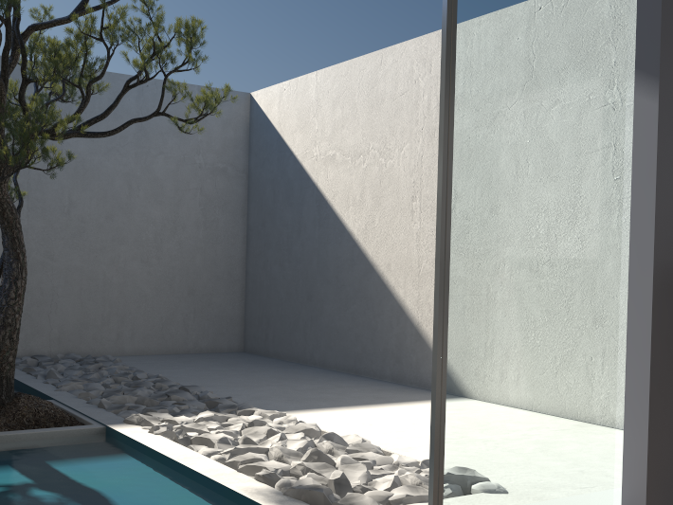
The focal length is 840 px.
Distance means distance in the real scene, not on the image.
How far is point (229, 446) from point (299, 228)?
13.4ft

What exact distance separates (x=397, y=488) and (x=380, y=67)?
4469 mm

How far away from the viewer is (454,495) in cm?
265

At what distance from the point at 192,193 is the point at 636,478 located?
6.20 m

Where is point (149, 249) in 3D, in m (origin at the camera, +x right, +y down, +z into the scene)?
(-1.86, -0.03, 8.25)

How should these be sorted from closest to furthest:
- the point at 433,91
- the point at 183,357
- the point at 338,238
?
the point at 433,91, the point at 338,238, the point at 183,357

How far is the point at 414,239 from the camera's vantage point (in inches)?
262

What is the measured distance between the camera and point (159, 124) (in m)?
8.31

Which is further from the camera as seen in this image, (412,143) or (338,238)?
(338,238)

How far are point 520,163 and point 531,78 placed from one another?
0.94ft

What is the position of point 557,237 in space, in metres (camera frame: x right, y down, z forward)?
(0.75, -0.05, 2.92)

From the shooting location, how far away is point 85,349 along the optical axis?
7.86m

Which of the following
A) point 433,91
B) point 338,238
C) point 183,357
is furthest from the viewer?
point 183,357

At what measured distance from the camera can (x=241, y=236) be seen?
29.0ft

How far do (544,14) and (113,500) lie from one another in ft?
7.97

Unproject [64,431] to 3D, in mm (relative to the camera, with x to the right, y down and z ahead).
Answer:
(-1480, 977, 4462)

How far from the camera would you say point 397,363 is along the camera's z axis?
6.78 m

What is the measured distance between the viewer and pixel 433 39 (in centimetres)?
657

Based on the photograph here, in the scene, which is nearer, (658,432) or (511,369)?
(511,369)

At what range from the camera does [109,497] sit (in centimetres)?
333

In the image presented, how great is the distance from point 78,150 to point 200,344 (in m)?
2.31

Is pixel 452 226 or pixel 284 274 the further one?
pixel 284 274

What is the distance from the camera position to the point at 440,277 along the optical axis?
2595 mm
